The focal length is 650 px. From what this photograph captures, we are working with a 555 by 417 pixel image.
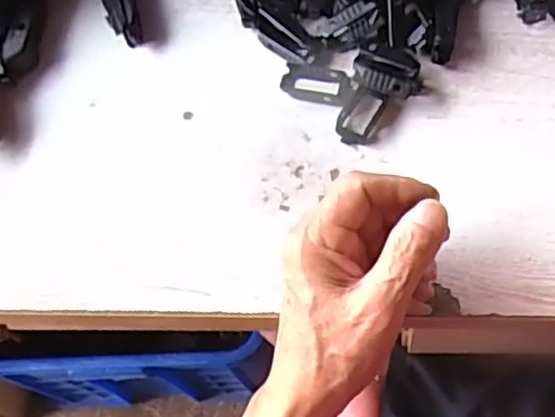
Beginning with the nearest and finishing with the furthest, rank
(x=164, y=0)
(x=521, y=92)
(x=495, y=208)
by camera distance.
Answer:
(x=495, y=208)
(x=521, y=92)
(x=164, y=0)

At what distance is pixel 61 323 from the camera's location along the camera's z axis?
0.50 metres

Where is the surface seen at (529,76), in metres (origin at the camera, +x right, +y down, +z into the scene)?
(0.177, -0.093, 0.440)

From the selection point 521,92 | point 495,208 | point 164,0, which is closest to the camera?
point 495,208

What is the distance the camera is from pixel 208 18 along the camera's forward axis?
48.5 cm

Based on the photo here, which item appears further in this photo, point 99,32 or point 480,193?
point 99,32

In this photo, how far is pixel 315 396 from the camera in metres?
0.31

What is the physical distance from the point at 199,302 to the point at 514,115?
0.796 ft

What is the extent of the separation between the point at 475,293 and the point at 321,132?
0.486ft

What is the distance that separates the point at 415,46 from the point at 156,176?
7.64 inches

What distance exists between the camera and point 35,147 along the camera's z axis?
45.6 cm

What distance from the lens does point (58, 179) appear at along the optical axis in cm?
44.4

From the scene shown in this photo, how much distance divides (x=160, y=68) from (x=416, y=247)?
24.9 cm

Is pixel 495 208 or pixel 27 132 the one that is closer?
pixel 495 208

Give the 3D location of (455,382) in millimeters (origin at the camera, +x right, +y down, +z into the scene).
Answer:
(149, 146, 521)

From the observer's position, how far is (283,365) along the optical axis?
1.077 ft

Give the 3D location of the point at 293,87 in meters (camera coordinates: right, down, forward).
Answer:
(0.012, -0.082, 0.450)

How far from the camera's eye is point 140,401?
1119 mm

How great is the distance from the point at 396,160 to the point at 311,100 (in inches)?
2.83

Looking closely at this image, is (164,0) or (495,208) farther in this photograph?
(164,0)

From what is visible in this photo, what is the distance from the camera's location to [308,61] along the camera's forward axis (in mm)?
460

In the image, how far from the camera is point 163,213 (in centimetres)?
42.4

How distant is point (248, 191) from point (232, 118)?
0.06m
